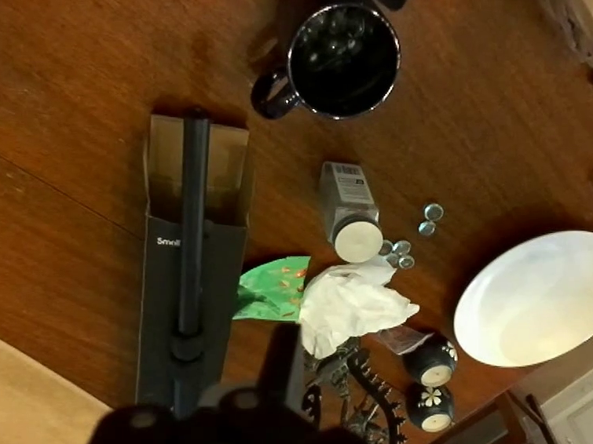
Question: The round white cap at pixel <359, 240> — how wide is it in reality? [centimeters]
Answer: 4.1

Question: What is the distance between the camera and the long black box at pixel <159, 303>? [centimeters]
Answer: 55.1

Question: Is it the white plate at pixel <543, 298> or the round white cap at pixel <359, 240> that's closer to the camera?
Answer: round white cap

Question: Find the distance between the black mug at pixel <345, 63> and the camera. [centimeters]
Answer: 48.1

